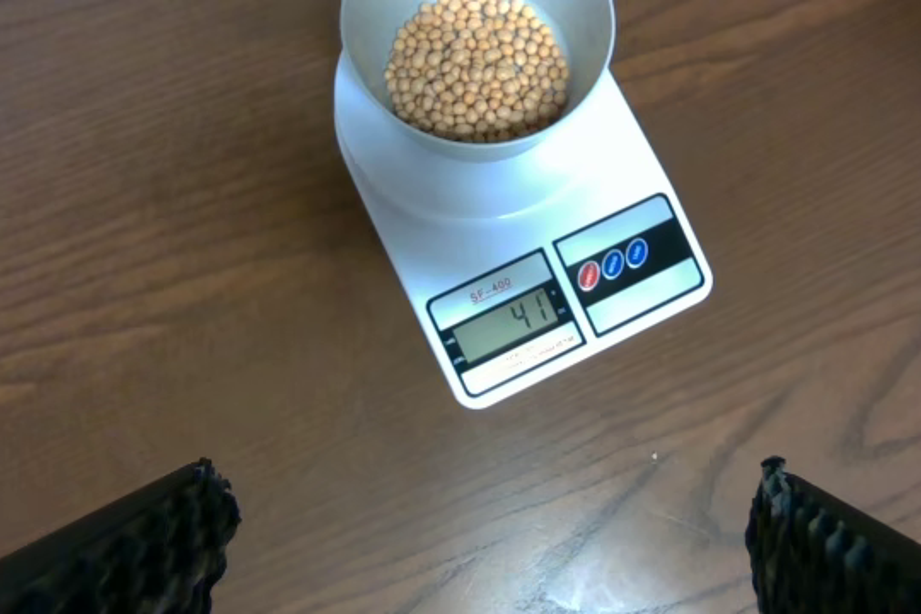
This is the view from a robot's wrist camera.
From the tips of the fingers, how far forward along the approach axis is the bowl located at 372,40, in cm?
21.3 centimeters

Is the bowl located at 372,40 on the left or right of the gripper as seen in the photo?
left

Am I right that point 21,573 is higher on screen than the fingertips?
nope

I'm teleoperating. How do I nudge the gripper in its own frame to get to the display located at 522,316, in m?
right by 0.014 meters, then down by 0.058 meters, then forward by 0.185 meters

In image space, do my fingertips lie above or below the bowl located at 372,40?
below

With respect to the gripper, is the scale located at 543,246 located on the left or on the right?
right

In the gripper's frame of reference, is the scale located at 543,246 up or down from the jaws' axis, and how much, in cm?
down by 2.6 centimeters

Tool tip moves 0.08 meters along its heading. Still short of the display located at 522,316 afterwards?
yep

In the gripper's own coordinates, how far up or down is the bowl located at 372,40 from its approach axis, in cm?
up by 7.1 centimeters

